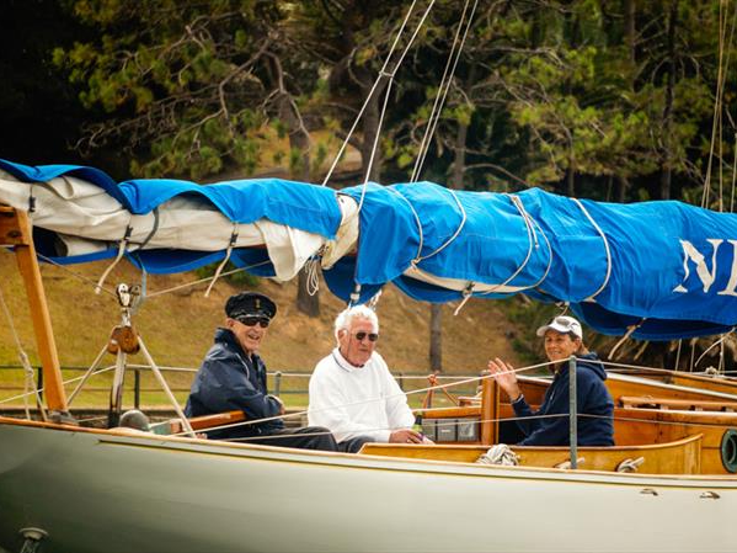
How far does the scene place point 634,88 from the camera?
61385mm

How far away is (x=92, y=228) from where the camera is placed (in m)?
16.4

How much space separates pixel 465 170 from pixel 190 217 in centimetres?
4371

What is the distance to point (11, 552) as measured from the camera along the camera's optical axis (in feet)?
53.7

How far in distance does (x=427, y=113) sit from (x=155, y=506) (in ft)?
130

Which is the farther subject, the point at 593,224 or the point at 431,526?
the point at 593,224

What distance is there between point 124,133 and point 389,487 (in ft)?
154

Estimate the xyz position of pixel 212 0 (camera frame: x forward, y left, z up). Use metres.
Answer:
(55.21, 3.26, 5.75)

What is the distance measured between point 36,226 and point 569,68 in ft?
128

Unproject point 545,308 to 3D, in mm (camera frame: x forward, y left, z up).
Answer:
(61415, -4119, -744)

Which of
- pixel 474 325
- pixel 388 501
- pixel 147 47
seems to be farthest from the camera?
pixel 474 325

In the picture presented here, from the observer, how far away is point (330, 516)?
15982mm

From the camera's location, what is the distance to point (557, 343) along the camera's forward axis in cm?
1806

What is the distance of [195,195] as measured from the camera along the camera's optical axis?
17.1m

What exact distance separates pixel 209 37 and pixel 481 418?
117 ft

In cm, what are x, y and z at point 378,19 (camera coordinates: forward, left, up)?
(5678, -21, 552)

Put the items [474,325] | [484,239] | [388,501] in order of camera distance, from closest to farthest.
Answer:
[388,501] < [484,239] < [474,325]

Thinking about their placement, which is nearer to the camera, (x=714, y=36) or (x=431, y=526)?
(x=431, y=526)

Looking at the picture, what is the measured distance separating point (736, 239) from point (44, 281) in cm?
3760

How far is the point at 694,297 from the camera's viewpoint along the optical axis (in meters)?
22.2

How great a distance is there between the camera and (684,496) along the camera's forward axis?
18.1 m

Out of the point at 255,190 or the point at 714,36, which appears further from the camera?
the point at 714,36

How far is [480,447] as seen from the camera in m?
17.7
